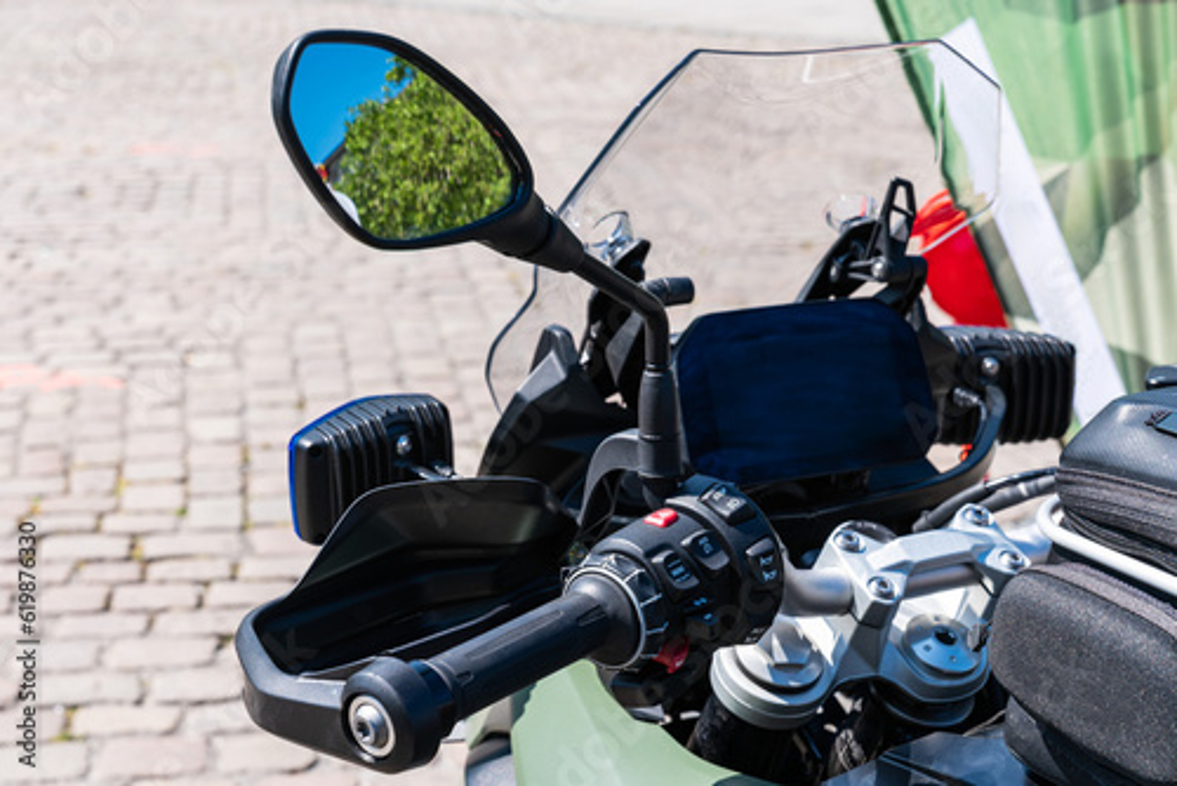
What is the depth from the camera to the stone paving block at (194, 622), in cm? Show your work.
Edges: (153, 624), (239, 622)
Real size across the line of sight: about 25.9 cm
Size in the image = sqrt((239 - 153)^2 + (624 - 622)^2) = 86 px
Focal length: about 1310 px
Distance = focal length * real size / size in the image = 1310 * 25.9 / 86 = 394.5 cm
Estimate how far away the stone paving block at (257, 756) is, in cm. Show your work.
Edges: (216, 756), (315, 756)
Real size across the line of sight: about 25.8 cm
Size in the image = 315 - 216 = 99 px
Distance = focal length * real size / size in the image = 1310 * 25.8 / 99 = 341.4 cm
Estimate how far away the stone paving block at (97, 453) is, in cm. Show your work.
Edges: (73, 454), (121, 452)
Real size across the line of sight: about 18.3 cm
Size in the image = sqrt((121 - 73)^2 + (454 - 452)^2) = 48 px
Distance = focal length * real size / size in the image = 1310 * 18.3 / 48 = 499.4 cm
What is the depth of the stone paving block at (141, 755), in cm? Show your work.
Edges: (93, 760), (206, 756)
Real size across the line of sight: about 29.0 cm
Size in the image = sqrt((206 - 93)^2 + (760 - 756)^2) = 113 px
Distance = focal length * real size / size in the image = 1310 * 29.0 / 113 = 336.2 cm
